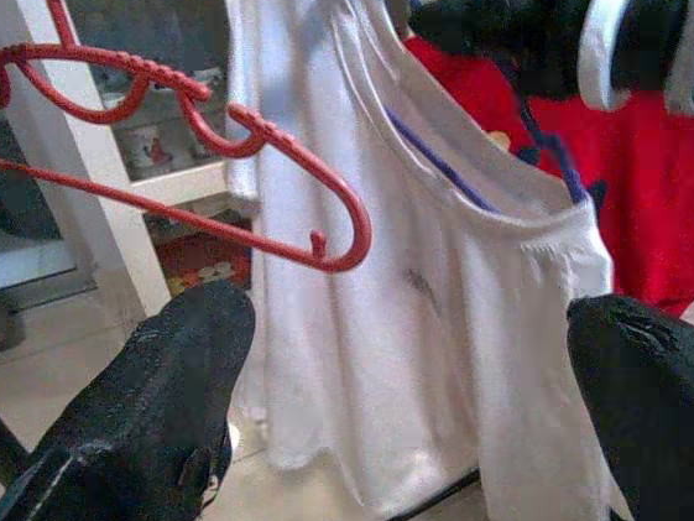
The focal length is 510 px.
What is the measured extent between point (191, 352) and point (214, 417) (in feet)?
0.05

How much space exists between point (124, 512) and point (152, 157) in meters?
0.96

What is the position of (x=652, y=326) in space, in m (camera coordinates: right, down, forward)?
(0.048, 0.010, 0.077)

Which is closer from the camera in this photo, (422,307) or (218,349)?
(218,349)

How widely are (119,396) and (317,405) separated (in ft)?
1.61

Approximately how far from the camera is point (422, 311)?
449 millimetres

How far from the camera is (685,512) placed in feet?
0.21

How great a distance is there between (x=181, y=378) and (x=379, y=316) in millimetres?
389

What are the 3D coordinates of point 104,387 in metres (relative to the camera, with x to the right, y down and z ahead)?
(-0.032, 0.017, 0.067)

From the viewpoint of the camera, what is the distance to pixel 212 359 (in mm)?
82

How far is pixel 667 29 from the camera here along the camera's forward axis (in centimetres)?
19.4

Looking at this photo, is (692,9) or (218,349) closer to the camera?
(218,349)

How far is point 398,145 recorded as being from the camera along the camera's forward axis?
348 millimetres

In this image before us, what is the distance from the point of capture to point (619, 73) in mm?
213

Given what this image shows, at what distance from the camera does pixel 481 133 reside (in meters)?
0.31

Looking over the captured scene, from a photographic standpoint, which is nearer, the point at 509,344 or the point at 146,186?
the point at 509,344

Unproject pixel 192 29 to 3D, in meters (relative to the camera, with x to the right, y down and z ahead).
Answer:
(-0.260, -0.389, 0.864)

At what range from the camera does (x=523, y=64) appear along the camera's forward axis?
0.800 ft

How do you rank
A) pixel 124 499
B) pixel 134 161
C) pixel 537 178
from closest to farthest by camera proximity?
pixel 124 499
pixel 537 178
pixel 134 161

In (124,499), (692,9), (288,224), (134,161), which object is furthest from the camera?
(134,161)

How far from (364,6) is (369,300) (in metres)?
0.23

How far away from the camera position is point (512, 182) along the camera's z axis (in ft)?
1.01

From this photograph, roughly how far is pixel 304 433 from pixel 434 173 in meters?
0.35
